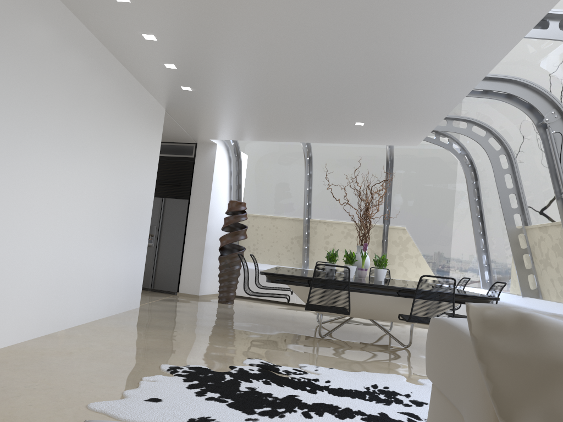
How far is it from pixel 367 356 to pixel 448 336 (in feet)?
13.8

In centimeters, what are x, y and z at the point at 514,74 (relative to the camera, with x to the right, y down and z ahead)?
(262, -154, 548)

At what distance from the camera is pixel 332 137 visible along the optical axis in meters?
7.80

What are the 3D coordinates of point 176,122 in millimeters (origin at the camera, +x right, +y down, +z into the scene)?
(-1703, -1435, 7927)

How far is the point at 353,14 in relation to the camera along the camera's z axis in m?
3.85

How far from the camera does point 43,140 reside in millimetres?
4108

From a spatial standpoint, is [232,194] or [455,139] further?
[232,194]

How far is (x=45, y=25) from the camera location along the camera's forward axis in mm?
3973

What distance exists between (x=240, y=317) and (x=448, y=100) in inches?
159

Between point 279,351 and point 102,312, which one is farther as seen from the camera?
point 102,312

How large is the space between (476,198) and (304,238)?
326 cm

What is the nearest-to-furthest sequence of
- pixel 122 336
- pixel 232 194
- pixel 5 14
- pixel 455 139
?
pixel 5 14
pixel 122 336
pixel 455 139
pixel 232 194

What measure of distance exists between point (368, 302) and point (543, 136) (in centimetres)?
279

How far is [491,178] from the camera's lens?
802 centimetres

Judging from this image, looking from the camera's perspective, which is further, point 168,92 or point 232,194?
point 232,194

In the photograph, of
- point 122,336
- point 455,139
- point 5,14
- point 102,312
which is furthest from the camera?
point 455,139

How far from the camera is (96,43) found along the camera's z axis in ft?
16.0

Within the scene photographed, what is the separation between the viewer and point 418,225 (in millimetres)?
9141

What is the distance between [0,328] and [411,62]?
4.22m

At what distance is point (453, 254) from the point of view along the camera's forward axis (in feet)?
29.6

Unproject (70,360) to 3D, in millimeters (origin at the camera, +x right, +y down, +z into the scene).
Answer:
(-1593, 1128, 3683)

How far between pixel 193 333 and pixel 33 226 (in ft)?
6.82

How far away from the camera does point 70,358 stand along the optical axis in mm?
3726
